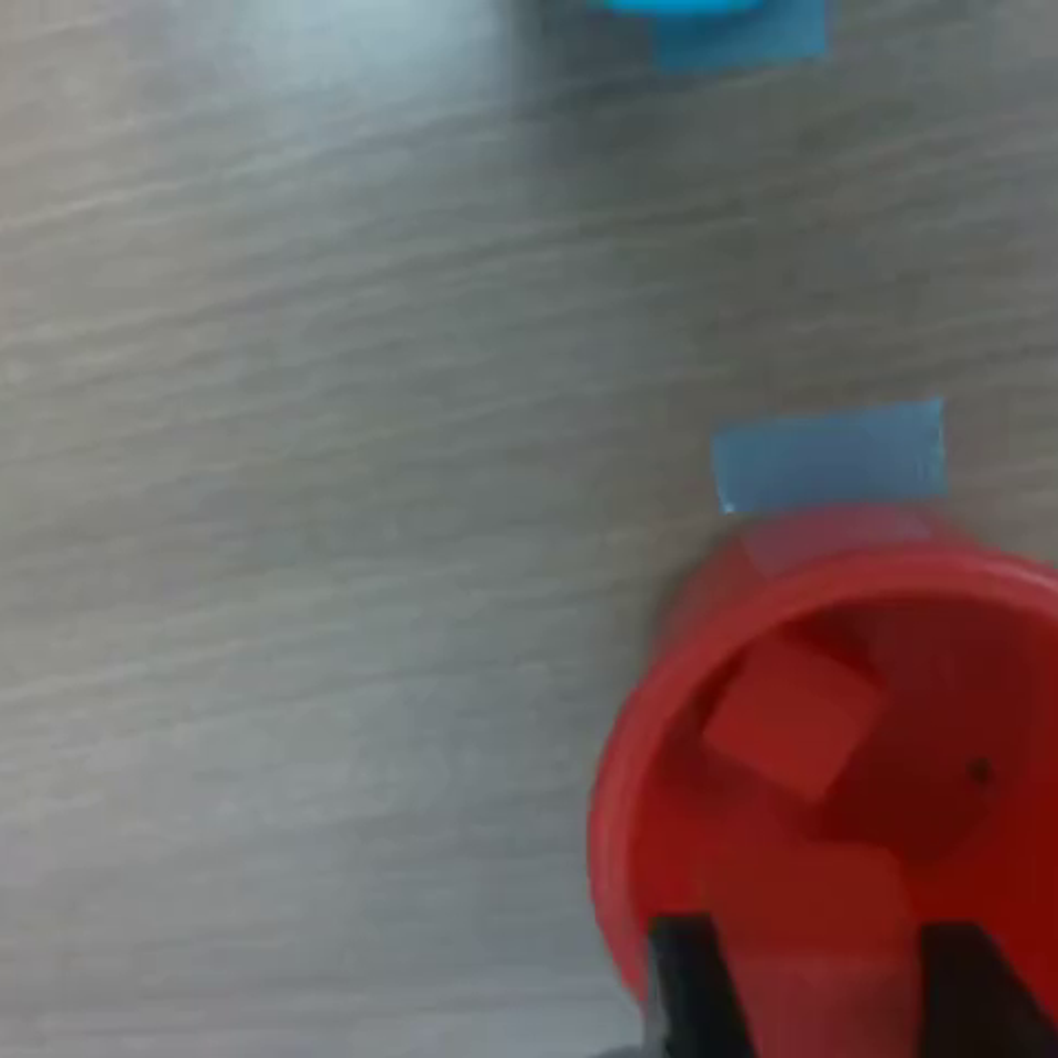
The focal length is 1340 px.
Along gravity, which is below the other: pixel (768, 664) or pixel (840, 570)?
It's pixel (768, 664).

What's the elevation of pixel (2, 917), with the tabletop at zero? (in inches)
It's 0.0 inches up.

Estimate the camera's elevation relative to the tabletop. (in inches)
The camera is at 10.3 inches.

